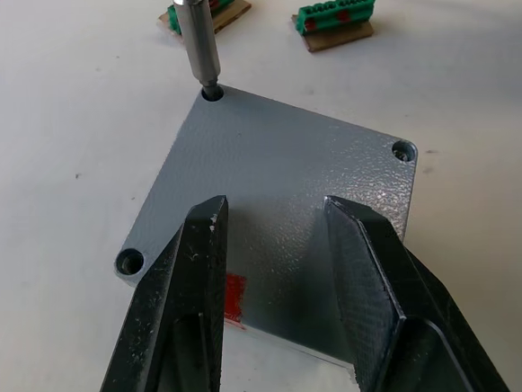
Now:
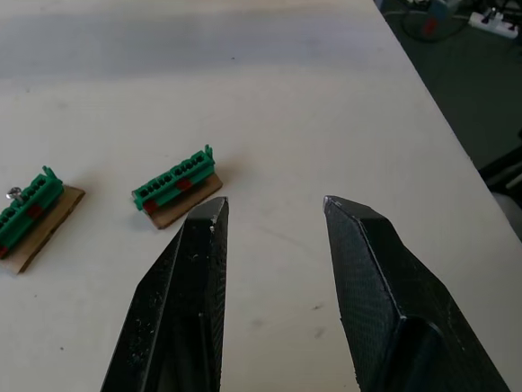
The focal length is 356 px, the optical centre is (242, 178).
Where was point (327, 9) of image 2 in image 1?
out of view
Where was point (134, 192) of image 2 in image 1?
[301, 9]
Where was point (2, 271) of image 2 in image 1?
[177, 43]
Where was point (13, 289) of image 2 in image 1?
[184, 59]
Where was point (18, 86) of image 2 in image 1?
out of view
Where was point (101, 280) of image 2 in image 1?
[253, 74]
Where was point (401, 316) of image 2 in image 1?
on the gripper
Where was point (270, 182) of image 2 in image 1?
[419, 43]
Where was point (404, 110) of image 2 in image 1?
out of view
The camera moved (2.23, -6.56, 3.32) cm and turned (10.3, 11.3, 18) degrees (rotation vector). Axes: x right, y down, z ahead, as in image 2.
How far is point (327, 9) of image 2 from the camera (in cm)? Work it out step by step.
In image 1: out of view, so can't triangulate
Depth ≈ 31.2 cm
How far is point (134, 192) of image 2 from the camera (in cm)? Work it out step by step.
In image 1: (301, 9)
Lens distortion: small
With the camera's turn undone = (301, 9) rotated by (-10.3, -11.3, -18) degrees = (188, 83)
Parallax in y = 83 - 192 = -109 px
Pixels from centre = 83 - 178 = -95 px
Depth = (focal length * move down - pixels from centre * move ahead) / parallax = (356 * (-6.56) - (-95) * 3.32) / (-109) = (-2335.36 - (-315.4)) / (-109) = -2019.96 / (-109) = 18.5 cm
